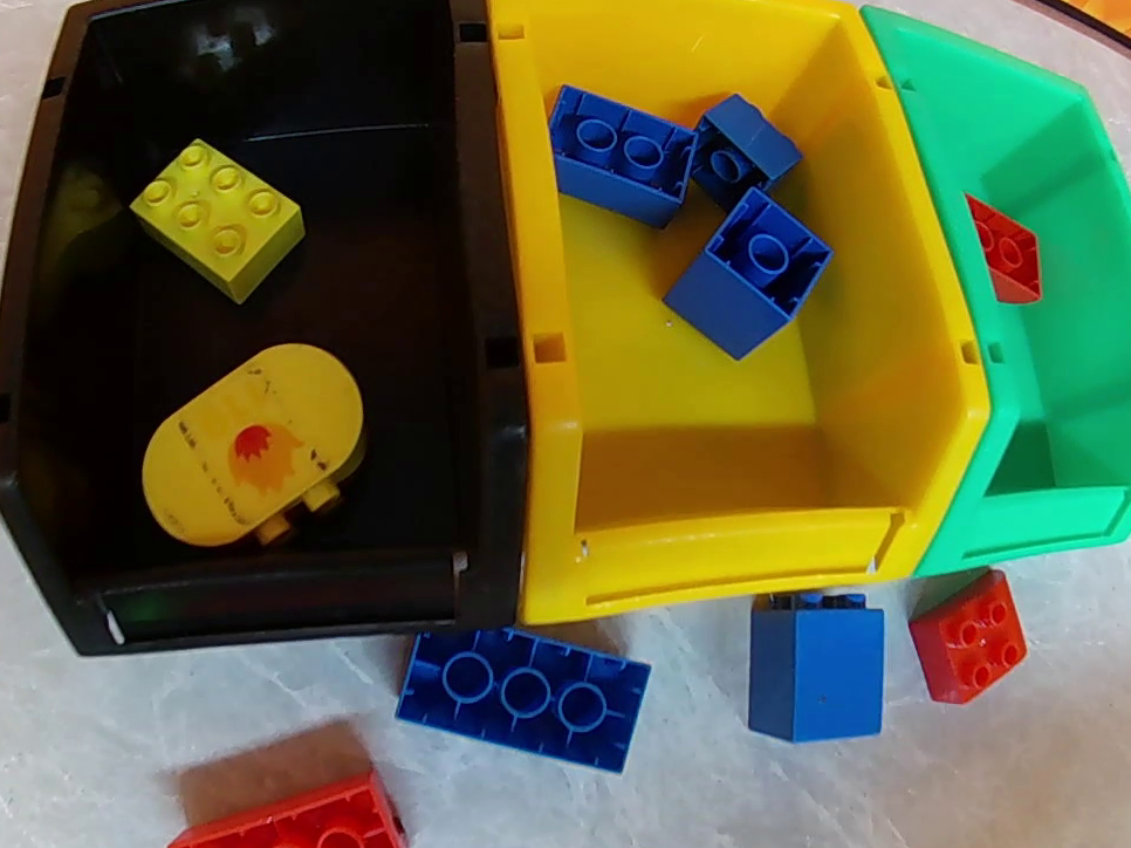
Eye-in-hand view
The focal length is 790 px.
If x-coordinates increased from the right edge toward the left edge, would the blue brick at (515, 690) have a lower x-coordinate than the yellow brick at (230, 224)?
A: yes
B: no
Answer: A
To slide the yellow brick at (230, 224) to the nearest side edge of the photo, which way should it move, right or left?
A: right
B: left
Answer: B
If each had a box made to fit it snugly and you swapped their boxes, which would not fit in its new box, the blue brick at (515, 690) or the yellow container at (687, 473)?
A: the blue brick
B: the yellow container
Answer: B
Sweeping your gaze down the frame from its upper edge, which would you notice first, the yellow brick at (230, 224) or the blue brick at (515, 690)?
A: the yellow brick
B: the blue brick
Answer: A
